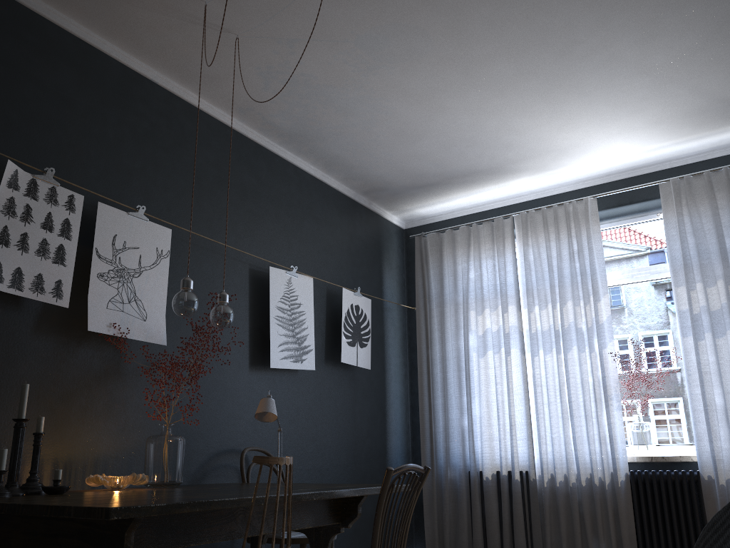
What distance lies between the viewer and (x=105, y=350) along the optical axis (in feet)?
10.2

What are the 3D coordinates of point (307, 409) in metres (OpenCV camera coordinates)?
(-0.40, 0.87, 4.36)

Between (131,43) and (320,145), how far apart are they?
150cm

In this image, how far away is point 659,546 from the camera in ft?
13.9

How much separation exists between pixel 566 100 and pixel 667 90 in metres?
0.60

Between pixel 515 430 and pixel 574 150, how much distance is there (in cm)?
214

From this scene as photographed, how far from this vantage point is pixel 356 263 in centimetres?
520

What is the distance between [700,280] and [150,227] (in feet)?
11.9

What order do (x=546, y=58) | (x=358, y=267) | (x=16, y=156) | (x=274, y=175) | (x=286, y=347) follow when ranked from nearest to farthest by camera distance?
(x=16, y=156) → (x=546, y=58) → (x=286, y=347) → (x=274, y=175) → (x=358, y=267)

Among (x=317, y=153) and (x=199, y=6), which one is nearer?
(x=199, y=6)

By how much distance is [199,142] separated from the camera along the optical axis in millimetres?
3882

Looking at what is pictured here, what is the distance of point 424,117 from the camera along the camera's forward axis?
13.6 feet

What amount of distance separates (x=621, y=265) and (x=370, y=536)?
2.89 meters

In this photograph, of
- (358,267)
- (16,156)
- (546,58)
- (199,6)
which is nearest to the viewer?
(16,156)

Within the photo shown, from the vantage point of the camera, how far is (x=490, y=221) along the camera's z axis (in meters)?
5.35

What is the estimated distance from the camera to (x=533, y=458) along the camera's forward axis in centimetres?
469

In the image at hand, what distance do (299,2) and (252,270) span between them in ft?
5.53

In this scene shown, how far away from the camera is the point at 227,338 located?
3819mm

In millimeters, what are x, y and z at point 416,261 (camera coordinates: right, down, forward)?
(460, -201, 5630)

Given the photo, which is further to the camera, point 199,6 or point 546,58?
point 546,58

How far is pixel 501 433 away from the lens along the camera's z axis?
4889 mm

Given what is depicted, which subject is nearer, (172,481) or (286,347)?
(172,481)

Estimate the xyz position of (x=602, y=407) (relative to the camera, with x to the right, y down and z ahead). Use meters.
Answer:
(1.69, 0.88, 4.51)
